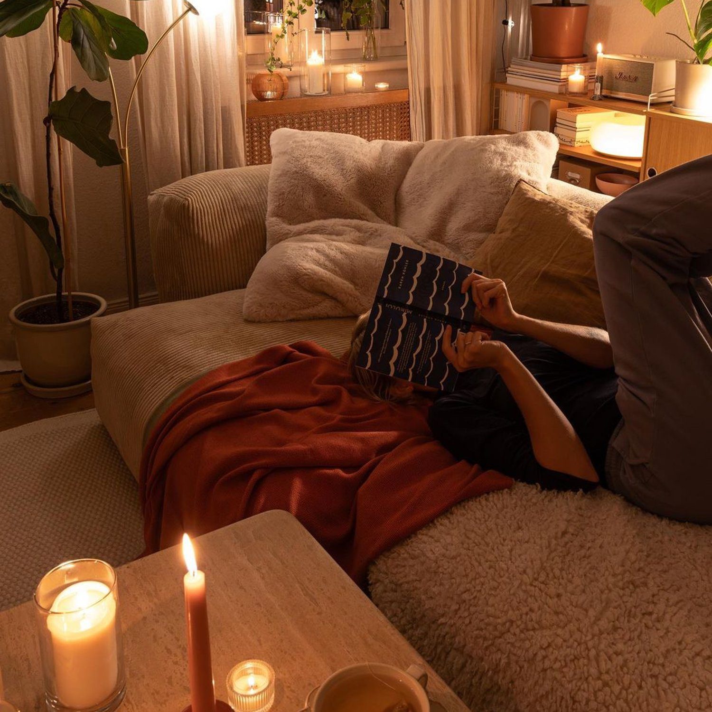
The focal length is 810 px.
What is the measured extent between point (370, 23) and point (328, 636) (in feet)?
9.79

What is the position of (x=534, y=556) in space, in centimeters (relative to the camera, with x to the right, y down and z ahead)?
(27, 30, 123)

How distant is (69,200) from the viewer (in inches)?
108

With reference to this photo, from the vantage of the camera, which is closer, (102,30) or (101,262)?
(102,30)

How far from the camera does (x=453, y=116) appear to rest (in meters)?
3.53

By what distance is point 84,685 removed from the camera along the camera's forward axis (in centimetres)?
76

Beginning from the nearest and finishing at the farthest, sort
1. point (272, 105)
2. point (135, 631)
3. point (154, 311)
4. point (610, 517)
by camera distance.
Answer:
point (135, 631) < point (610, 517) < point (154, 311) < point (272, 105)

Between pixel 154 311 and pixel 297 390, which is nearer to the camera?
pixel 297 390

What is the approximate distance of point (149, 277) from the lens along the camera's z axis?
124 inches

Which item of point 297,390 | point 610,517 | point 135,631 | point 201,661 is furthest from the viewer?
point 297,390

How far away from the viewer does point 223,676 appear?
84cm

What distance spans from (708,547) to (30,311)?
2.19m

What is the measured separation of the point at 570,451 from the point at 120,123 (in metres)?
2.09

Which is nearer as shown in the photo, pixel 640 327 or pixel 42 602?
pixel 42 602

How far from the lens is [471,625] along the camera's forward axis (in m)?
1.15

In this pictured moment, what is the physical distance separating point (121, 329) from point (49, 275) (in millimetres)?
845

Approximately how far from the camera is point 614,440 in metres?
1.41

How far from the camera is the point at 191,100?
113 inches

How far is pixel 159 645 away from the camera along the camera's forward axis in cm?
89

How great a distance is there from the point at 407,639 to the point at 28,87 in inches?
85.8

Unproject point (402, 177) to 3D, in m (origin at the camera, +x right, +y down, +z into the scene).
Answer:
(0.14, -0.55, 2.51)

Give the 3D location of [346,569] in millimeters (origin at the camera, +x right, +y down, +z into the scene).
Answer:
(-15, 358, 1360)

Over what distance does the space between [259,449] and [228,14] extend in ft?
6.34
